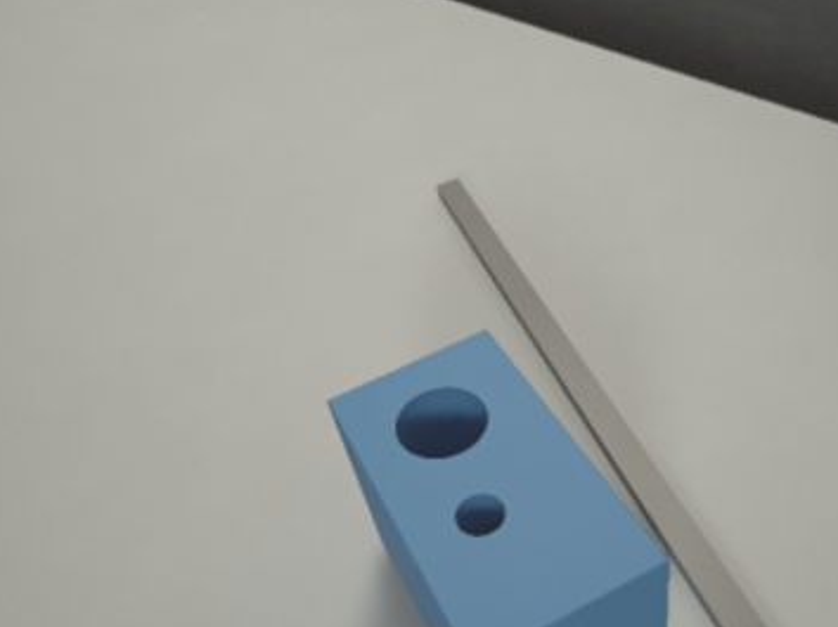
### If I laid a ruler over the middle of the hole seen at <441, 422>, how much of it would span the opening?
around 26 mm

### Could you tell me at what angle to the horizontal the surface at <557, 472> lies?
around 0 deg

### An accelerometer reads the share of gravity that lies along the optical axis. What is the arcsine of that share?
around 41 deg

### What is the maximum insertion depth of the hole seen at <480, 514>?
around 13 mm

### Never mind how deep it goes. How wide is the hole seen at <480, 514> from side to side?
around 13 mm

